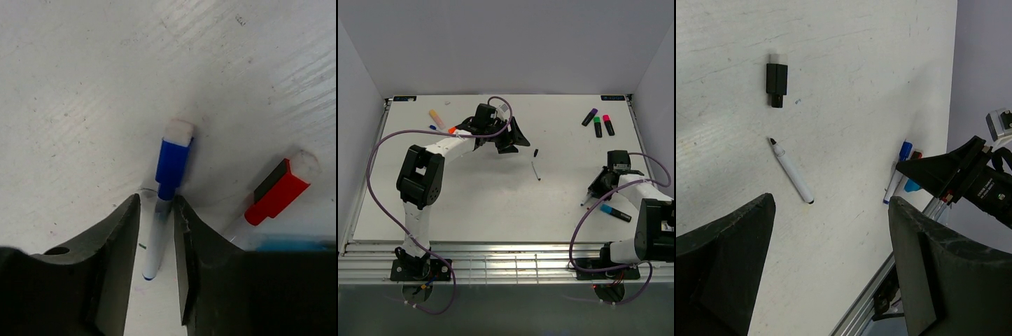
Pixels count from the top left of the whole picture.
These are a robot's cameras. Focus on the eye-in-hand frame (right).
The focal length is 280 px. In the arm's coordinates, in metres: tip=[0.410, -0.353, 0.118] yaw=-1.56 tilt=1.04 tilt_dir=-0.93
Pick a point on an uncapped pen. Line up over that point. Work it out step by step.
Uncapped pen: pixel (790, 171)
Going straight down, the gripper lands at: (726, 165)
Offset right in the picture: about 0.058 m
Offset up in the picture: about -0.021 m
Picture right, in the arm's axes = (cos(yaw), sin(yaw)) = (cos(-1.56), sin(-1.56)) = (0.011, -1.000)
Picture up, in the arm's axes = (-sin(yaw), cos(yaw)) = (1.000, 0.011)
Move = offset right * picture right + offset up * picture up = 0.058 * (0.011, -1.000) + (-0.021) * (1.000, 0.011) = (-0.020, -0.058) m
Goal = tip + move = (0.410, -0.353) + (-0.020, -0.058) = (0.390, -0.411) m
Length of the move = sqrt((-0.020)^2 + (-0.058)^2) = 0.061 m
Lined up already (within 0.02 m)? 0.061 >= 0.02, so no
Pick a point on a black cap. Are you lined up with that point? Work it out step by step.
Black cap: pixel (776, 85)
Going straight down, the gripper lands at: (726, 165)
Offset right in the picture: about 0.043 m
Offset up in the picture: about 0.057 m
Picture right, in the arm's axes = (cos(yaw), sin(yaw)) = (cos(-1.56), sin(-1.56)) = (0.011, -1.000)
Picture up, in the arm's axes = (-sin(yaw), cos(yaw)) = (1.000, 0.011)
Move = offset right * picture right + offset up * picture up = 0.043 * (0.011, -1.000) + 0.057 * (1.000, 0.011) = (0.057, -0.042) m
Goal = tip + move = (0.410, -0.353) + (0.057, -0.042) = (0.467, -0.395) m
Length of the move = sqrt(0.057^2 + (-0.042)^2) = 0.071 m
Lined up (within 0.02 m)? 0.071 >= 0.02, so no
